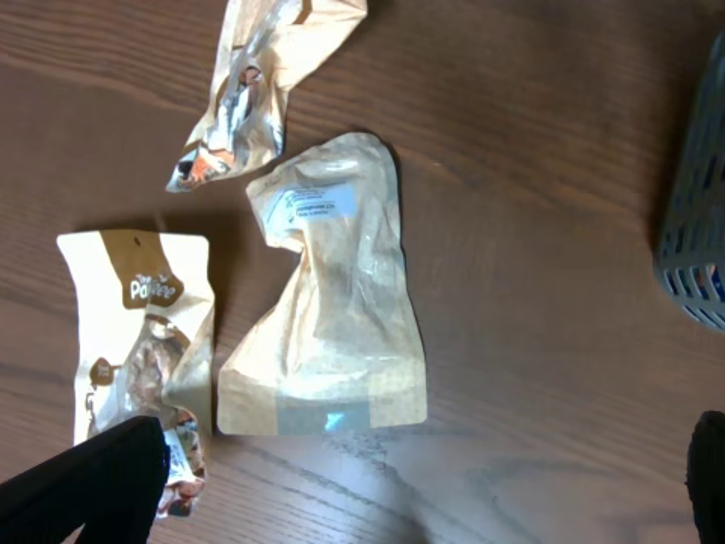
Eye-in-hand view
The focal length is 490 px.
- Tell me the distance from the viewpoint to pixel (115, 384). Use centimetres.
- 40.7 cm.
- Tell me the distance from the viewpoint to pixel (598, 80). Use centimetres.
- 37.1 cm.
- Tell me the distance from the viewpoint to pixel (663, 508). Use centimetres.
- 34.8 cm.
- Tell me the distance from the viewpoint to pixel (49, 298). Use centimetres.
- 42.8 cm.
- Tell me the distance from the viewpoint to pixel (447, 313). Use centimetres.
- 37.9 cm.
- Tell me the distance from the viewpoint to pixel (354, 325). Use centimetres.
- 35.6 cm.
